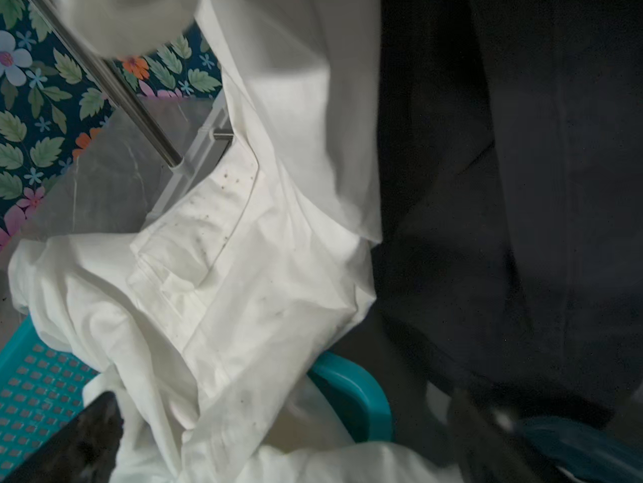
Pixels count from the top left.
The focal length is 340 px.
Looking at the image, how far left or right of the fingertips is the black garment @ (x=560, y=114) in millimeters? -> 98 millimeters right.
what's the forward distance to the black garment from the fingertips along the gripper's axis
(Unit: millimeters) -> Around 59 millimeters forward.
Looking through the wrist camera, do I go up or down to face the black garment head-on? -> Should be up.
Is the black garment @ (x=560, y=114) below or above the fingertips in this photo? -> The black garment @ (x=560, y=114) appears above the fingertips in the photo.
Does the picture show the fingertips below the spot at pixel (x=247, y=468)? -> No.
